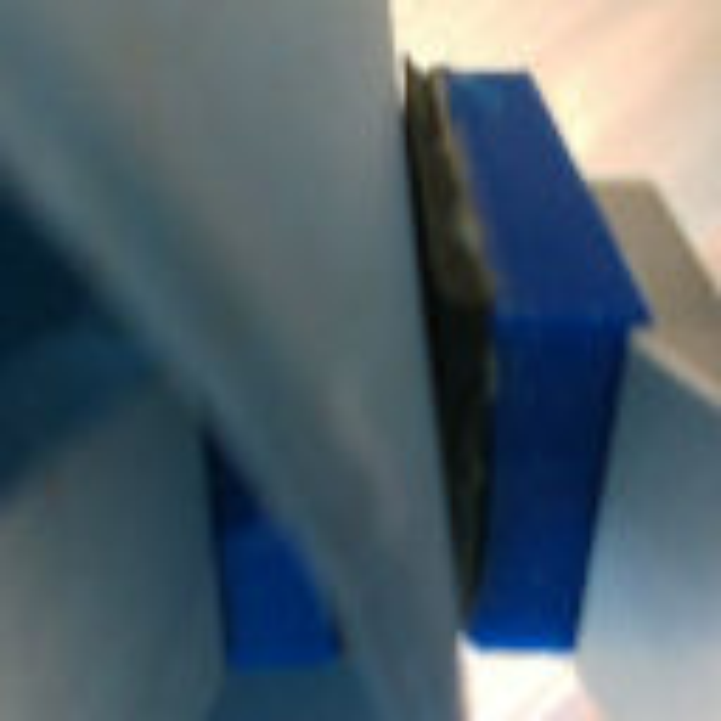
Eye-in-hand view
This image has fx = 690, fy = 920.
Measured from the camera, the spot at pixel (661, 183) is 34.6cm away.
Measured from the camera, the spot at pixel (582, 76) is 30.7cm away.
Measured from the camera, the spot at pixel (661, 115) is 33.2cm away.
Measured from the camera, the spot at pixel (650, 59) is 31.9cm away.
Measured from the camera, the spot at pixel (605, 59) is 30.9cm away.
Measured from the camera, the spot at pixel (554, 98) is 30.6cm away.
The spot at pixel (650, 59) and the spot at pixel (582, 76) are 3.7cm apart.
